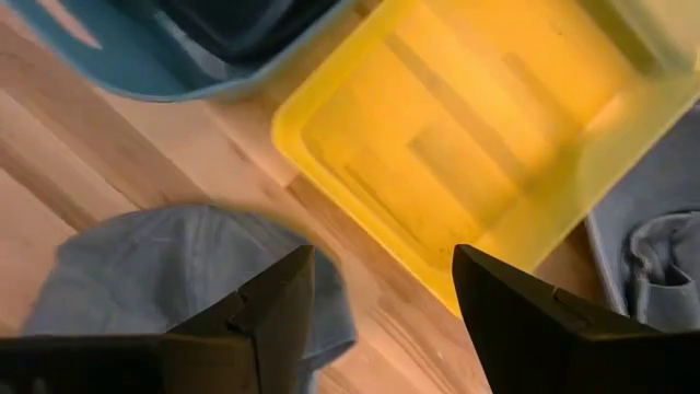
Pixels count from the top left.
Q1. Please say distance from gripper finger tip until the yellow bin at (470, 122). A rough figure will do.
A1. Right now, the yellow bin at (470, 122) is 20 cm from the gripper tips.

